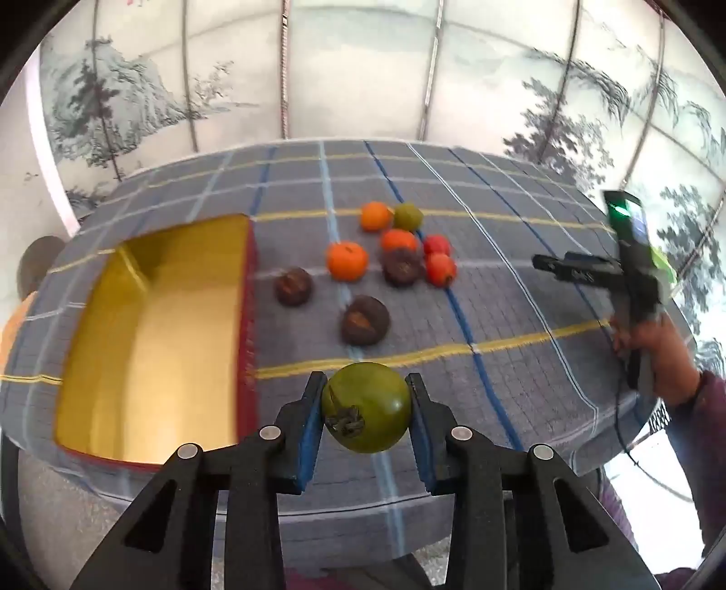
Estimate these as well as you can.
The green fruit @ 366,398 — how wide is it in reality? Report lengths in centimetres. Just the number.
3.3

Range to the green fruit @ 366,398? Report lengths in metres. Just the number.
0.094

